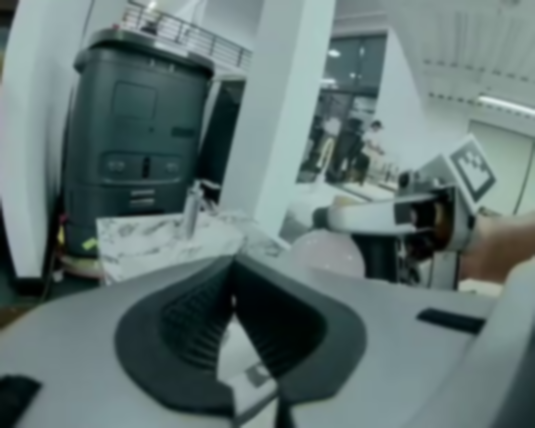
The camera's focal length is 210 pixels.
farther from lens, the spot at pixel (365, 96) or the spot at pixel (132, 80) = The spot at pixel (365, 96).
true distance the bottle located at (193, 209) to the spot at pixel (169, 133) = 42 centimeters.
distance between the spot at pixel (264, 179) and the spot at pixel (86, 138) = 68 centimeters.
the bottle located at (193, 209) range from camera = 51 centimeters.
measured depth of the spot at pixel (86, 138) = 52 centimeters.
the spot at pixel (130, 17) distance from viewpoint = 285 centimeters.
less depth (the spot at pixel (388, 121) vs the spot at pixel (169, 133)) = The spot at pixel (169, 133).
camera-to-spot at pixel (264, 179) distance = 77 centimeters.
